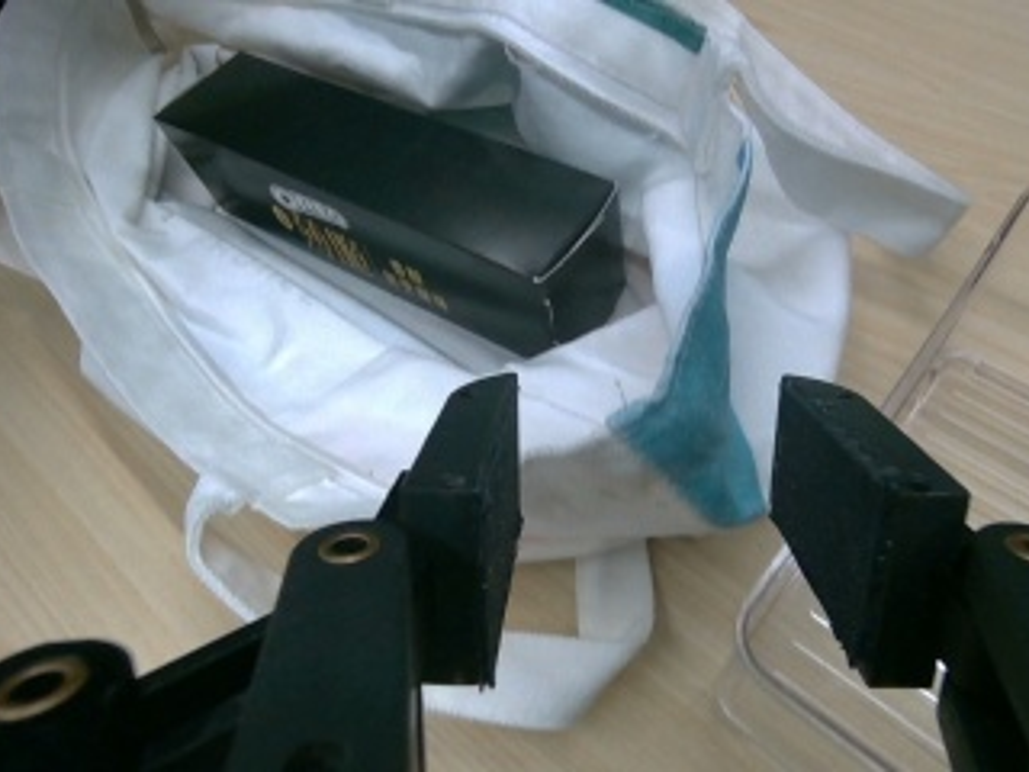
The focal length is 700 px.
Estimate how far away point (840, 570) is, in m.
0.08
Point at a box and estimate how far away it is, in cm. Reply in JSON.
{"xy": [467, 223], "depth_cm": 22.6}
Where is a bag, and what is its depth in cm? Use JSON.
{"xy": [284, 377], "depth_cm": 24.5}
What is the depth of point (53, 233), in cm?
26.1
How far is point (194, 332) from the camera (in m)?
0.26
